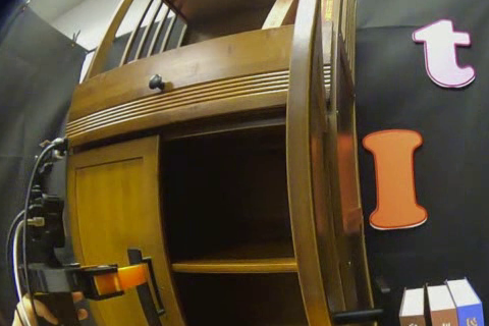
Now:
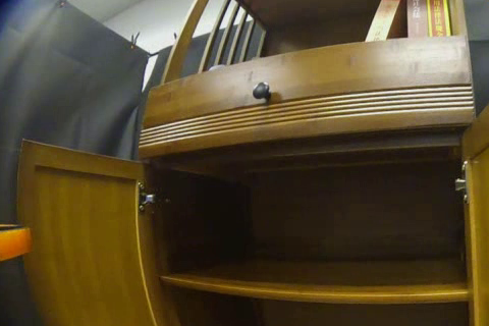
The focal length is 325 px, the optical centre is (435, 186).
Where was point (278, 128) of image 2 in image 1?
[168, 114]
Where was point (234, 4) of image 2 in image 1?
[158, 2]
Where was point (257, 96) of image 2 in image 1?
[152, 86]
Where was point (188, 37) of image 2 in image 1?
[112, 35]
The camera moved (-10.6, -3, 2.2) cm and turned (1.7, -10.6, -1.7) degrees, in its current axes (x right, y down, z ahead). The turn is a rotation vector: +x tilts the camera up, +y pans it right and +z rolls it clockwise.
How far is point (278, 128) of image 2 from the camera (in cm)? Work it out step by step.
Match in image 1: (168, 114)
Lens distortion: too large to triangulate
Depth: about 39.1 cm
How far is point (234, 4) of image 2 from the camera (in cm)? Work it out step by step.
Match in image 1: (158, 2)
Lens distortion: too large to triangulate
Depth: about 67.6 cm
